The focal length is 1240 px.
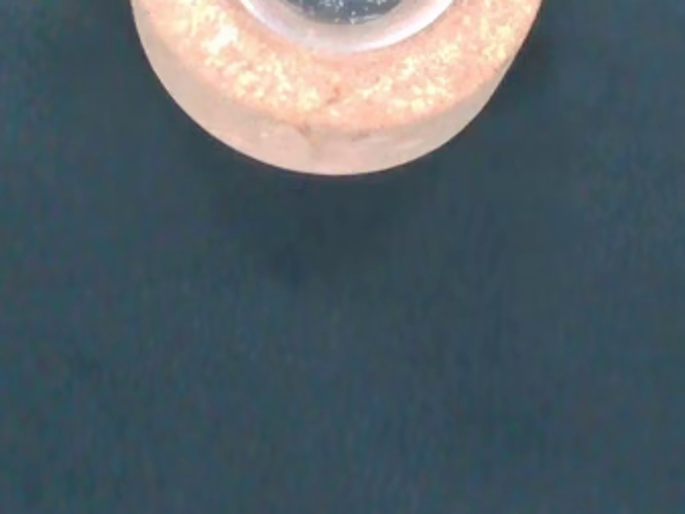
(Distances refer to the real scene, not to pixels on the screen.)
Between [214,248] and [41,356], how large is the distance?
3.7cm

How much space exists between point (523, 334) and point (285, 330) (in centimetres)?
4.7

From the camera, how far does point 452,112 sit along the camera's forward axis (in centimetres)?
22.9

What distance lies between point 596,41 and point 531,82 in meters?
0.018

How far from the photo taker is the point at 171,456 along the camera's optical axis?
0.231 m

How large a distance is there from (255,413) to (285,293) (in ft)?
0.077

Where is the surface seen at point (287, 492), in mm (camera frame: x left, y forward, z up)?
(10, 232, -44)

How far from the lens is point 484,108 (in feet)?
0.831

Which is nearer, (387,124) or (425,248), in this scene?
(387,124)

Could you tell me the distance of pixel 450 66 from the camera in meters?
0.224

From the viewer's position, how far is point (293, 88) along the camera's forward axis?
22.0cm

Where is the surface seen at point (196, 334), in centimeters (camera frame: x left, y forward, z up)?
(2.7, 23.7, -1.4)

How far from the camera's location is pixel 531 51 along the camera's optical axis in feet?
0.845

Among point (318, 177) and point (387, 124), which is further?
point (318, 177)

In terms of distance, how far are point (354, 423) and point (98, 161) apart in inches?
2.75

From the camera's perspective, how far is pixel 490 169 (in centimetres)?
25.1

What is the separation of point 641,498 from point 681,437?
15 millimetres

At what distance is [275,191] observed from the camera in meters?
0.245

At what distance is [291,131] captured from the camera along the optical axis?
22.4cm

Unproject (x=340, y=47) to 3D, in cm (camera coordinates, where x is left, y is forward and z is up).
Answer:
(0.0, 22.1, 3.7)

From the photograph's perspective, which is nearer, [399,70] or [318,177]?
[399,70]
